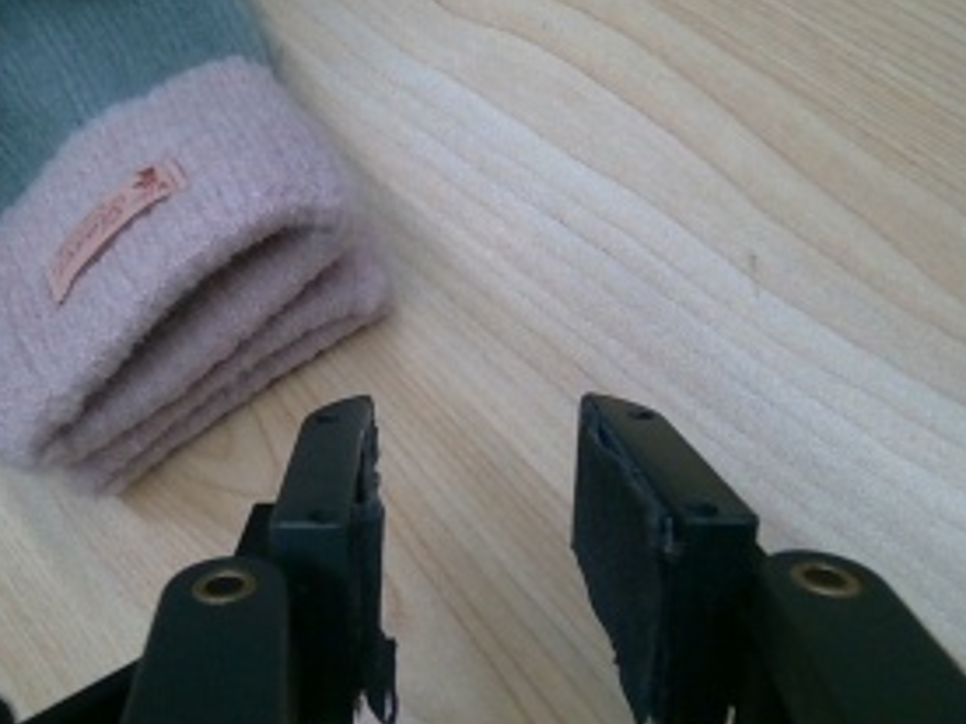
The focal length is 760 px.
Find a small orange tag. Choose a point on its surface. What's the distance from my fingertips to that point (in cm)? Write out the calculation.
Where the fingertips would meet: pixel (472, 449), depth ≈ 11.2 cm
Small orange tag: pixel (159, 180), depth ≈ 13.5 cm
Ahead = object depth - fingertip depth = 13.5 - 11.2 = 2.3 cm
Right of the fingertips ≈ -5.4 cm
Down from the fingertips ≈ -4.7 cm
Distance = √(ahead² + right² + down²) = √(2.3² + (-5.4)² + (-4.7)²) = 7.5 cm
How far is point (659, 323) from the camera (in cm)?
15.6
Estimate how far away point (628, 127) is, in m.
0.170
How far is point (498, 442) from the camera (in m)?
0.153
